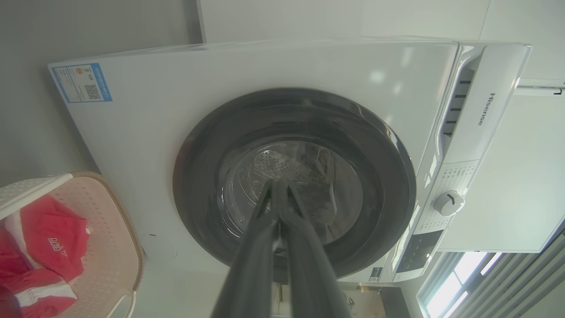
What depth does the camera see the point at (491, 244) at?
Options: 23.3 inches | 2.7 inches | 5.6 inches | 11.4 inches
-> 23.3 inches
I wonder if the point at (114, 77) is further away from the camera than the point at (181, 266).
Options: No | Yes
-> No
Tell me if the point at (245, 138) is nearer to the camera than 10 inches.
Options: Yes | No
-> No
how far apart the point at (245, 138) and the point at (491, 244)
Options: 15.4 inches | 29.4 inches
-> 29.4 inches
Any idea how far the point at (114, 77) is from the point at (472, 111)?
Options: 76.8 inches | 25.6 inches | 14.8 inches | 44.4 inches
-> 25.6 inches
